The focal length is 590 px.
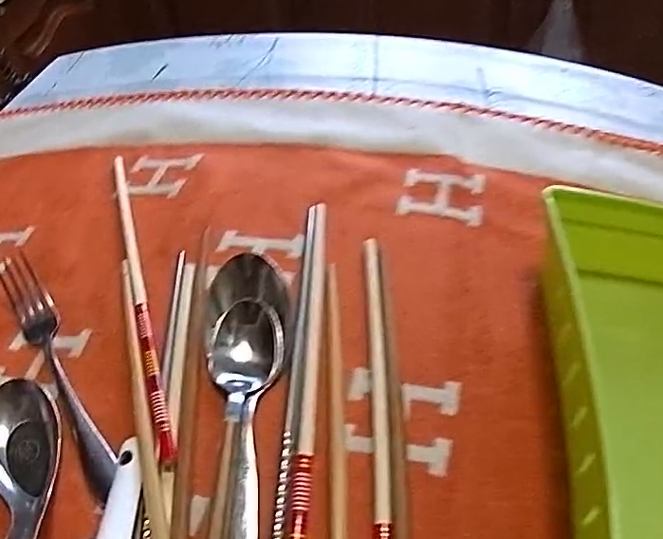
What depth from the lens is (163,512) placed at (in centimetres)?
19.5

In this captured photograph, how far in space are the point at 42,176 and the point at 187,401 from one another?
0.238 meters

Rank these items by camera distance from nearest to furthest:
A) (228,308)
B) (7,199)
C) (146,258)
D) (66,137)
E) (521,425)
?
(521,425) < (228,308) < (146,258) < (7,199) < (66,137)

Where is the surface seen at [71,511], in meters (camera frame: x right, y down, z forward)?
(-0.105, 0.094, 0.203)

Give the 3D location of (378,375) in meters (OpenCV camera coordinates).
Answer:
(0.020, 0.044, 0.241)

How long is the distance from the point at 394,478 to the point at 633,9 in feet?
3.254

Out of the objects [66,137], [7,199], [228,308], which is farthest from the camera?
[66,137]

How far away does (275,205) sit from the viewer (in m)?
0.329

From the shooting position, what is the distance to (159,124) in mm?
406

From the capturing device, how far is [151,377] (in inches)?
9.33

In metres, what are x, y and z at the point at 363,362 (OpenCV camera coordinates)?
(0.014, 0.040, 0.252)

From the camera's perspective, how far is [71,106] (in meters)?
0.448

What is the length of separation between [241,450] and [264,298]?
0.068 meters

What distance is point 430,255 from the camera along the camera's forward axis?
297mm

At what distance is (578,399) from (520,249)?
0.112 meters

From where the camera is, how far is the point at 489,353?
0.254 m

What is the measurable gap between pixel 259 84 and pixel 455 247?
23.0cm

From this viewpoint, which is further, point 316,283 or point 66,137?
point 66,137

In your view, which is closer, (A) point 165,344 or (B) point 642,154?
(A) point 165,344

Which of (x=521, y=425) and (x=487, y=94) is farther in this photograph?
(x=487, y=94)

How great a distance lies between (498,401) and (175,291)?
0.527ft

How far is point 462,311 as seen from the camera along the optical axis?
0.887ft

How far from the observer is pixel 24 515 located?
19.8cm
